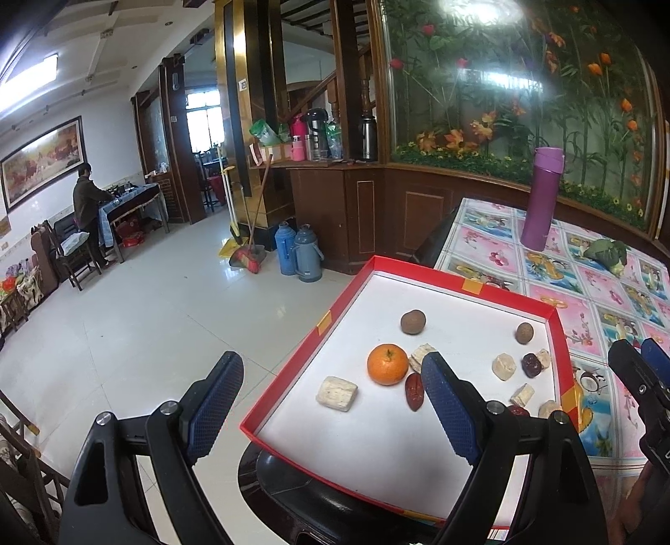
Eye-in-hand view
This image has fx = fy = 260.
how far away is the surface at 162,387 from the surface at 356,304
=> 51.4 inches
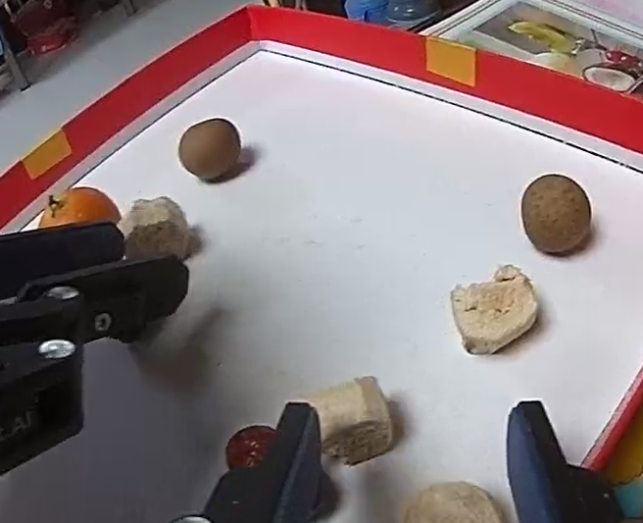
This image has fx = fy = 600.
how far away is the surface at 206,11 from the surface at 301,217
=> 122.0 inches
